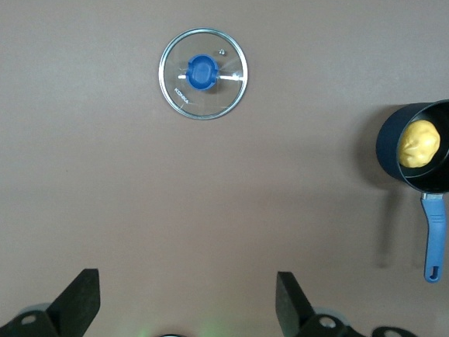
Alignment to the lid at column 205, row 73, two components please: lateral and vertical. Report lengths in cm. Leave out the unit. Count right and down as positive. 0.6, -20.8
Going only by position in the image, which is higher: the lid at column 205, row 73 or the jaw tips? the lid at column 205, row 73
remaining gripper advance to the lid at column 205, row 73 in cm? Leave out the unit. 38.2
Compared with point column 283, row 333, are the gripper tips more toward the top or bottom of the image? top
